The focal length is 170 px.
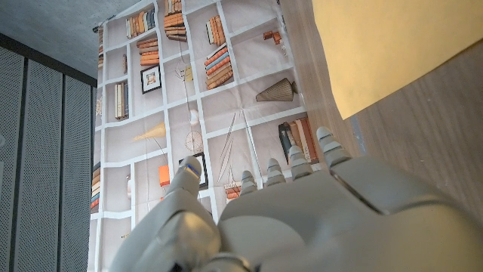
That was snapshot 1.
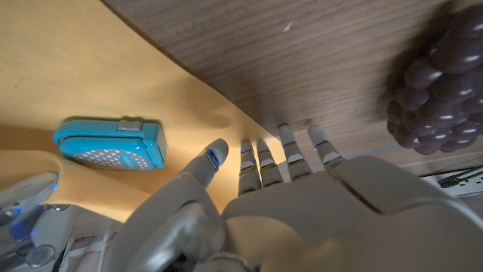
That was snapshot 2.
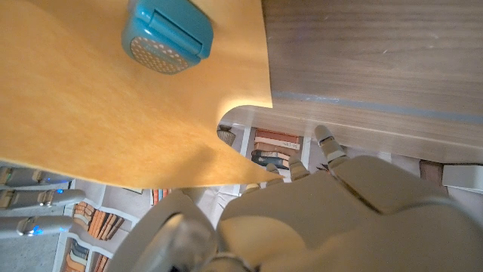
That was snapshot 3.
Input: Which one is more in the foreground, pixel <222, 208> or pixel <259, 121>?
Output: pixel <259, 121>
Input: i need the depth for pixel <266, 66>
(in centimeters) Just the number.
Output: 16.6
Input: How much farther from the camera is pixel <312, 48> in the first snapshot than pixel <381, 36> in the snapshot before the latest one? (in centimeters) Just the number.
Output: 24.8
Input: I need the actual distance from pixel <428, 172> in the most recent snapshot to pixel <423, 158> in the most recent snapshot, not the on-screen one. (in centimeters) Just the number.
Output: 3.6
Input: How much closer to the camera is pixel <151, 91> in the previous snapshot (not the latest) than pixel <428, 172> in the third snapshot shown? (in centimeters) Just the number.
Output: 23.8
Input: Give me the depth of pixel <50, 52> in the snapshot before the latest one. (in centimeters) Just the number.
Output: 10.1
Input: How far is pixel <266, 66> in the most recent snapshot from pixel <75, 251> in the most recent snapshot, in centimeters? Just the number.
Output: 91.9
